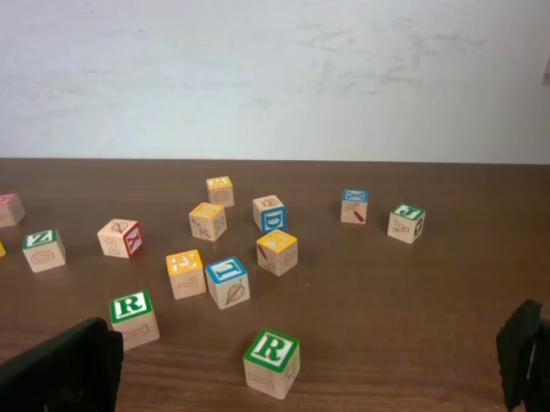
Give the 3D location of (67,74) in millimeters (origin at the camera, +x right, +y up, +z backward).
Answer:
(-327, 207, -599)

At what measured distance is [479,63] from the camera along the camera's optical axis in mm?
524

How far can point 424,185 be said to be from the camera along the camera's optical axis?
535mm

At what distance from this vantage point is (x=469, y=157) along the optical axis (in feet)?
1.959

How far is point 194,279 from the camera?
348 millimetres

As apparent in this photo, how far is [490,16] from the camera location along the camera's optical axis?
1.618ft

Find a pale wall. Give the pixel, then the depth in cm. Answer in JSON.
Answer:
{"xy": [273, 79], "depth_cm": 56.8}

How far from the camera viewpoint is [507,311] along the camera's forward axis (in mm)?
318

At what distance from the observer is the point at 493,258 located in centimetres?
38.3

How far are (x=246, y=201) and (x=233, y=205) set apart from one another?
20 millimetres

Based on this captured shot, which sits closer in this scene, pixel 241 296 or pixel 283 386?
pixel 283 386

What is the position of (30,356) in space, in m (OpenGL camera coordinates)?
(-0.045, -0.028, -0.071)

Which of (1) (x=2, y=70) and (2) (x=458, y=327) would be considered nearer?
(2) (x=458, y=327)

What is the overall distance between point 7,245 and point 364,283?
407 millimetres

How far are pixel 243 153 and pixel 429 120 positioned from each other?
0.306 m

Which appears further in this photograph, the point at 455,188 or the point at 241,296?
the point at 455,188

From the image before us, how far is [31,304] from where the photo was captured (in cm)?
35.6

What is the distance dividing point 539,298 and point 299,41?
438 mm
